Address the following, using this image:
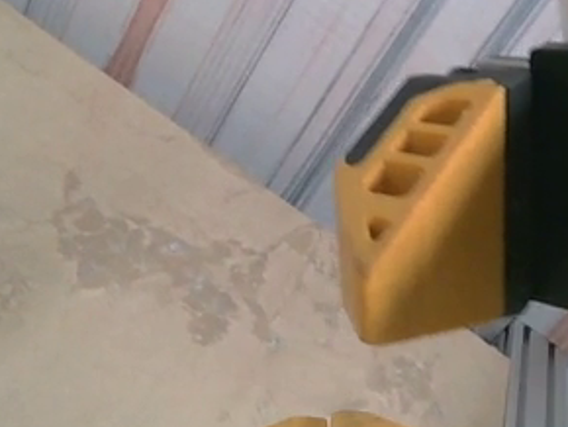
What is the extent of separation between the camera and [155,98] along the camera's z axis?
79.2cm

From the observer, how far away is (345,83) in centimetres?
72.2

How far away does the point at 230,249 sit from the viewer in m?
0.614

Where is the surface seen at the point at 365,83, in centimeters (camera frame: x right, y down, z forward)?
(7.7, -12.3, 71.6)

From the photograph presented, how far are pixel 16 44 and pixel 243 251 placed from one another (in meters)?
0.278

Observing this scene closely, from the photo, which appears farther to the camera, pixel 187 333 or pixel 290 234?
pixel 290 234

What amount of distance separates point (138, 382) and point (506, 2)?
0.438 m

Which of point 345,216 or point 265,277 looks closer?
point 345,216

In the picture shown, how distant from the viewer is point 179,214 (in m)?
0.616

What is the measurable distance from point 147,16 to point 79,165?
0.747 feet

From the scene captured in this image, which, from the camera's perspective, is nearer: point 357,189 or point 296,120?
point 357,189

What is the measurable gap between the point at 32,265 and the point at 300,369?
197mm

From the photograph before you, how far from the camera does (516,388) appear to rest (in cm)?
66.8

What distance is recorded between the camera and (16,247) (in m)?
0.502

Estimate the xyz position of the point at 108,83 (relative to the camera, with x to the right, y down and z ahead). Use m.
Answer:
(-0.162, -0.121, 0.709)

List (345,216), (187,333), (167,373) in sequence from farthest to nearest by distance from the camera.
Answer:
1. (187,333)
2. (167,373)
3. (345,216)

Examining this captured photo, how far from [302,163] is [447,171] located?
0.619 m

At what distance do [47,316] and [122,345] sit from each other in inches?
1.91

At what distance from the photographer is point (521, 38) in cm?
65.6

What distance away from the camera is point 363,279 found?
5.37 inches

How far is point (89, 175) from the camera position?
59.5cm

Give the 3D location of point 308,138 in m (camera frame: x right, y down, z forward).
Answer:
(0.025, -0.075, 0.756)

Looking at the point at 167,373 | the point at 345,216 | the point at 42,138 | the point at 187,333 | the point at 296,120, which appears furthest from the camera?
the point at 296,120
